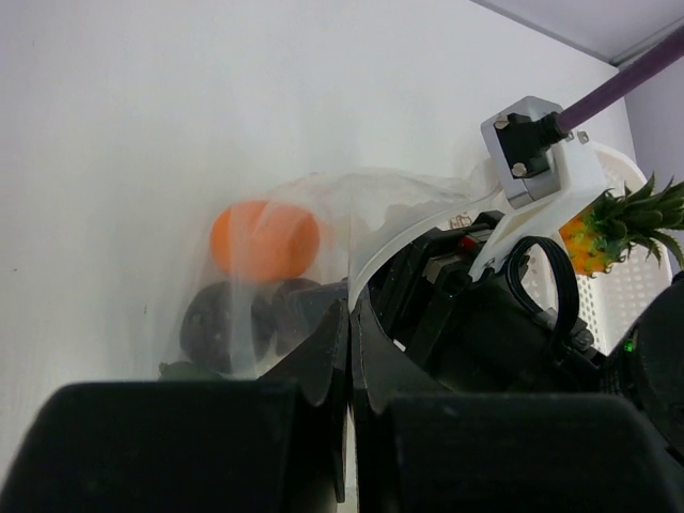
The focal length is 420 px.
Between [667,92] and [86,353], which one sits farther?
[667,92]

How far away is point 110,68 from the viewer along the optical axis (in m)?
0.333

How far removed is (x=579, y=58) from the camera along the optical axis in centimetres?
68.7

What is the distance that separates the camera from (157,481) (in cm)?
3.0

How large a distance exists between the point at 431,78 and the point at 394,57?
0.054 meters

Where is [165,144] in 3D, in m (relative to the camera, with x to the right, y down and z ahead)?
(-0.150, -0.093, 0.342)

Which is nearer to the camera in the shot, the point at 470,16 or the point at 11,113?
the point at 11,113

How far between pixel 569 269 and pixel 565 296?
0.036 ft

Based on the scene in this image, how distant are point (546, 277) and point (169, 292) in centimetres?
35.2

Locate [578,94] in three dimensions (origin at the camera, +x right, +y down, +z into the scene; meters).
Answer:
(0.370, -0.260, 0.660)

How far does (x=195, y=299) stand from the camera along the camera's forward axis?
0.329 m

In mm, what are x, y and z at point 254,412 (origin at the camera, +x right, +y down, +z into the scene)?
(-7, 12, 33)

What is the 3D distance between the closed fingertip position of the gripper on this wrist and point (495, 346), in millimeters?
67

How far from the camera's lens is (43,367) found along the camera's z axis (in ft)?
0.904

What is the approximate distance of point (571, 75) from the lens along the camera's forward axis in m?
0.663

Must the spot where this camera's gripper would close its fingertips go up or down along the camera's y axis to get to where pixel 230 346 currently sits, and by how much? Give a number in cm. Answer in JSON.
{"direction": "down", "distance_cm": 5.2}

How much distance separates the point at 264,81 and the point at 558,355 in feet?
1.153

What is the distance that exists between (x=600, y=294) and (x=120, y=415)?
2.134 feet

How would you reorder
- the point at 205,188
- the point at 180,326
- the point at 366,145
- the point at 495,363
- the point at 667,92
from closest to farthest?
the point at 495,363
the point at 180,326
the point at 205,188
the point at 366,145
the point at 667,92

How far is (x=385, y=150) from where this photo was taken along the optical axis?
45.0 centimetres

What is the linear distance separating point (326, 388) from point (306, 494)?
0.77 inches

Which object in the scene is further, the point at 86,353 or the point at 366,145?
the point at 366,145

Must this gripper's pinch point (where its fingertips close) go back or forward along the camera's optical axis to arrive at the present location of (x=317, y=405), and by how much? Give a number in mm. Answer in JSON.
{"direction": "back", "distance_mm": 105}

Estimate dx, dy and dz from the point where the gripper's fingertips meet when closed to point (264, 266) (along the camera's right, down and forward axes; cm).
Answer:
(-7.1, -1.1, 20.3)

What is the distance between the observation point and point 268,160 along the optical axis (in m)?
0.383

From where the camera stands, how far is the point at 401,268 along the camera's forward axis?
177mm

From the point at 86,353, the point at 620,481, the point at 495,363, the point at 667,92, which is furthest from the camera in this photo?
the point at 667,92
